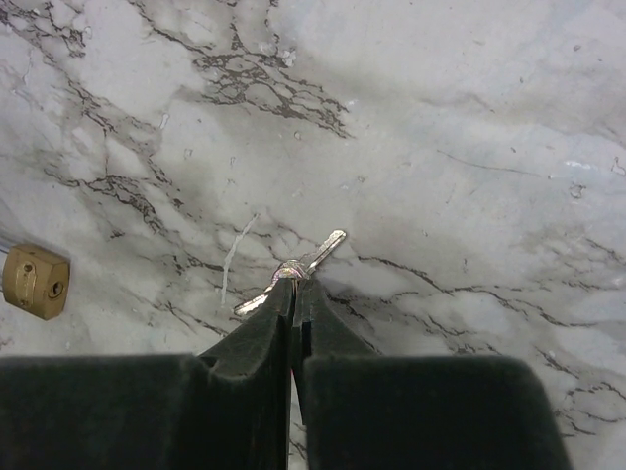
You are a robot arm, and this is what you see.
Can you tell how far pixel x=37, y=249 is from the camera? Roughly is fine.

7 in.

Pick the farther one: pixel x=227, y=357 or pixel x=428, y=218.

Pixel x=428, y=218.

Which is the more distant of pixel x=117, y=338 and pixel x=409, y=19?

Pixel x=117, y=338.

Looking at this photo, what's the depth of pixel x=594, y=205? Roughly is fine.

5 in.

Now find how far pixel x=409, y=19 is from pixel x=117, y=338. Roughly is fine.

7 in.

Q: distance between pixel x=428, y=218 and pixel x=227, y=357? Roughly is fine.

4 in.

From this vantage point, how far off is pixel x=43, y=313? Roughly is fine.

7 in.

